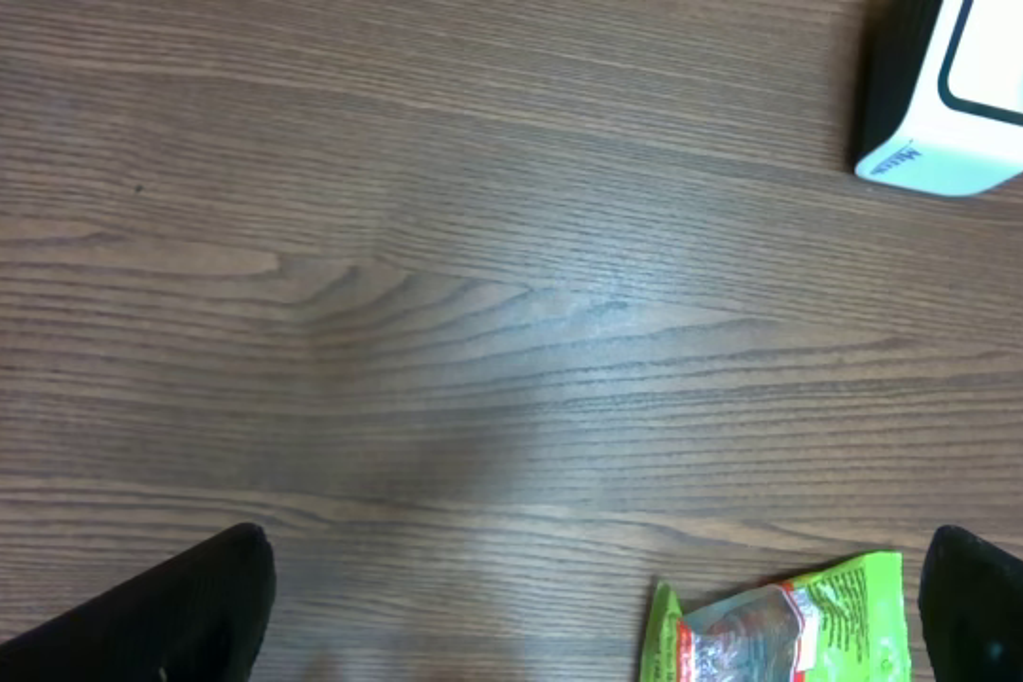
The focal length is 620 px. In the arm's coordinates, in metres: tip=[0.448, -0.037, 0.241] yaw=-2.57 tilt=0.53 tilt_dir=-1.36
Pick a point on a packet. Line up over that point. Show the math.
Packet: pixel (809, 628)
Going straight down, the gripper lands at: (496, 419)
Offset right in the image ≈ 0.178 m
Offset up in the image ≈ -0.121 m
Image right, in the arm's axes = (cos(yaw), sin(yaw)) = (cos(-2.57), sin(-2.57)) = (-0.841, -0.541)
Image up, in the arm's axes = (-sin(yaw), cos(yaw)) = (0.541, -0.841)
Move = offset right · image right + offset up · image up = 0.178 · (-0.841, -0.541) + (-0.121) · (0.541, -0.841) = (-0.215, 0.005) m
New position = tip + move = (0.448, -0.037) + (-0.215, 0.005) = (0.233, -0.032) m
Length of the move = √((-0.215)² + 0.005²) = 0.215 m
Lined up before moving (within 0.02 m)? 0.215 ≥ 0.02, so no
